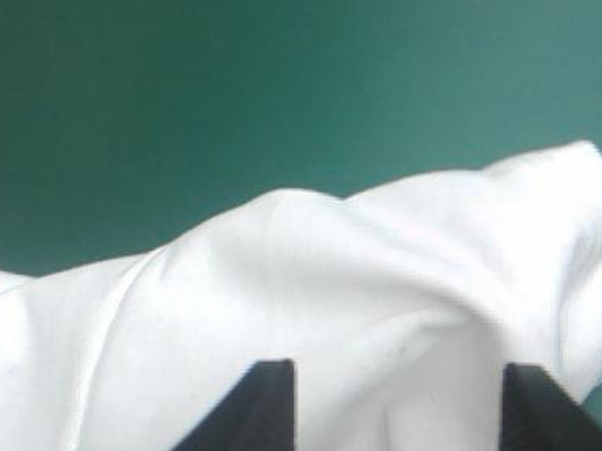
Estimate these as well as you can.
Along the camera's viewing axis, the white cloth at pixel 31,395 is 21 cm out.
Compared with the fingertips, the white cloth at pixel 31,395 sits off to the side by 10 cm to the left.
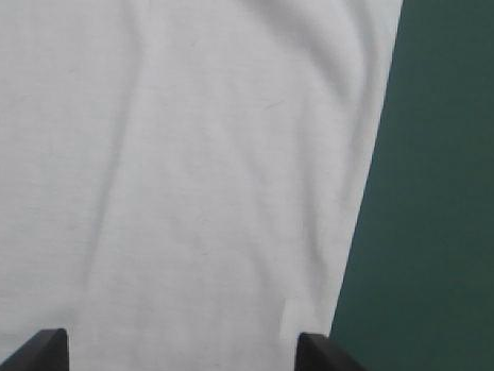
Along the camera's viewing axis, the white cloth at pixel 130,174 is 28 cm out.
Compared with the fingertips, the white cloth at pixel 130,174 sits off to the side by 3 cm to the left.
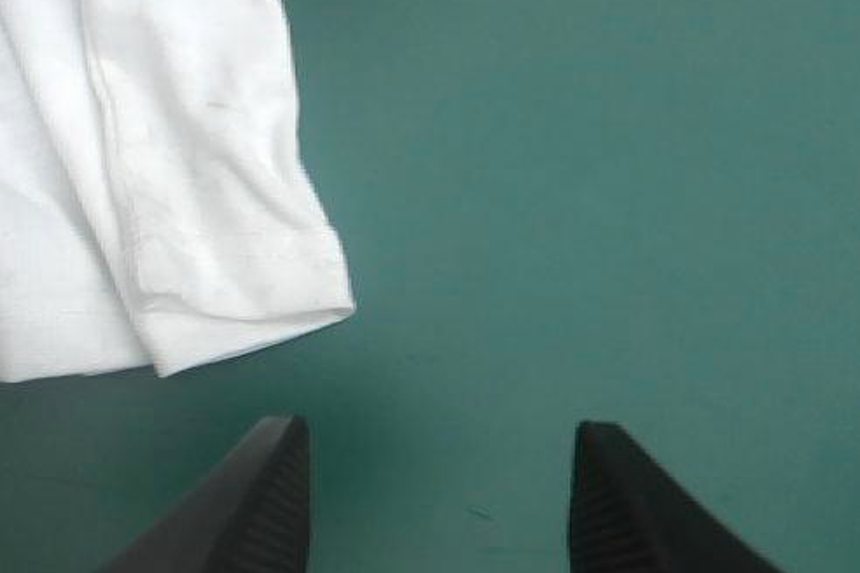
Along the camera's viewing axis, the white cloth at pixel 86,95 is 24 cm out.
Compared with the fingertips, the white cloth at pixel 86,95 sits off to the side by 10 cm to the left.
